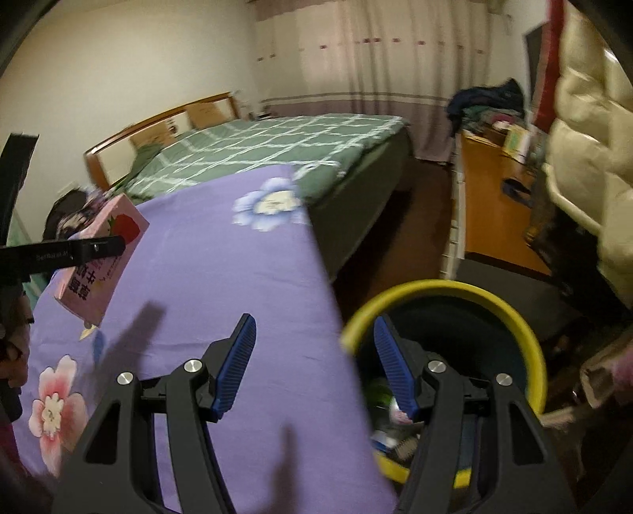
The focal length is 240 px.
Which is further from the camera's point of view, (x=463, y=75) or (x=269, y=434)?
(x=463, y=75)

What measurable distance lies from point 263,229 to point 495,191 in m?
0.832

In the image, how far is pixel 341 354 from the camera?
17.5 cm

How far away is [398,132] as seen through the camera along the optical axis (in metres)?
1.485

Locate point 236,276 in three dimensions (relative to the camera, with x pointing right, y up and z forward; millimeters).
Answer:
(-83, -19, 250)

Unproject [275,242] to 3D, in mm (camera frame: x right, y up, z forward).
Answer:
(-46, 19, 286)

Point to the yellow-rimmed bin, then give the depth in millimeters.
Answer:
[454, 288], 257 millimeters

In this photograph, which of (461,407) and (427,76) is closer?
(461,407)

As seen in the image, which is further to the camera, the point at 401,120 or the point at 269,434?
the point at 401,120

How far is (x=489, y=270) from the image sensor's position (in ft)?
1.521

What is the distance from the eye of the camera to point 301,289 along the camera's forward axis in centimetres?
22.6

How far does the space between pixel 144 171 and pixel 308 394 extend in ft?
6.740

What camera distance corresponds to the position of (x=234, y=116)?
8.380 feet

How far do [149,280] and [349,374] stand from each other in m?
0.266

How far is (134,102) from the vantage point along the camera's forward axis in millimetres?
1515

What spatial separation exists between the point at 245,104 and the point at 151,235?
3167mm

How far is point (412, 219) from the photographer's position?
164.2 cm

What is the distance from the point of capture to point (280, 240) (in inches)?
11.35
